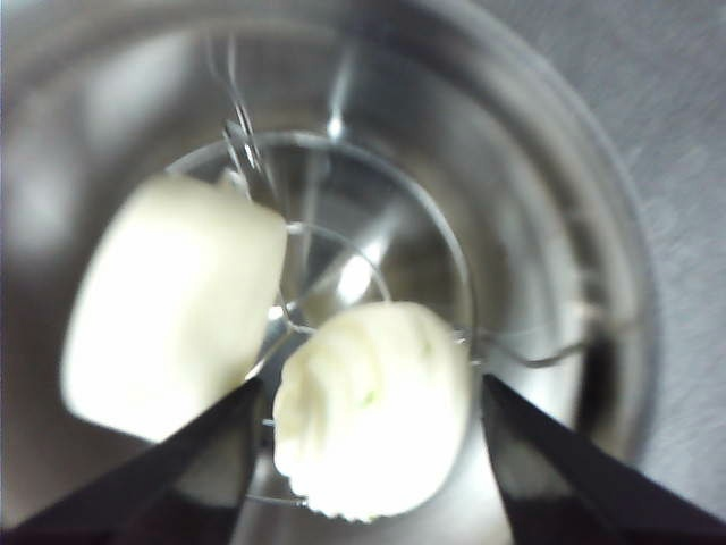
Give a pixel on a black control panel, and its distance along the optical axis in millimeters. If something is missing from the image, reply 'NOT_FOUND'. NOT_FOUND
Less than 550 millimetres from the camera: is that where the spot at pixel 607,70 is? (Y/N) Y
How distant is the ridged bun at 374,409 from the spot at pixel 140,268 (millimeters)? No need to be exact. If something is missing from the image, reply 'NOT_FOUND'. 59
